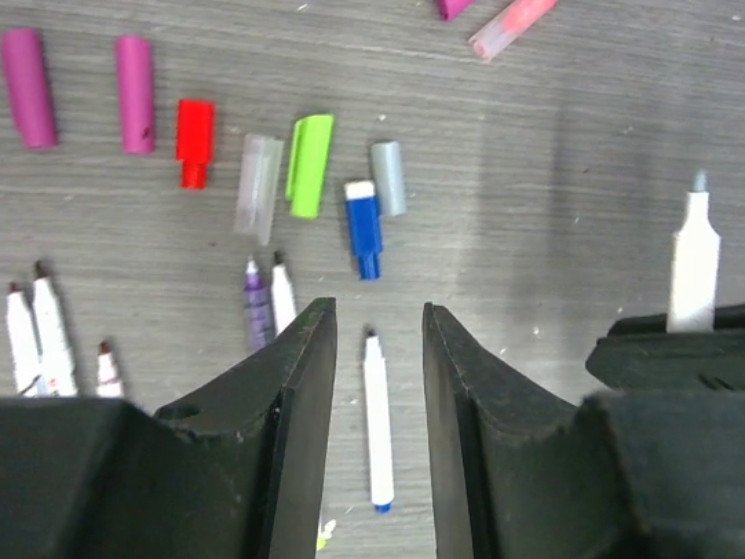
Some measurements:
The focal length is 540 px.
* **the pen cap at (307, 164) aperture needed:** 1.6 centimetres
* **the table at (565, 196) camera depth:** 24.9 centimetres
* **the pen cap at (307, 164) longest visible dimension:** 4.1 centimetres
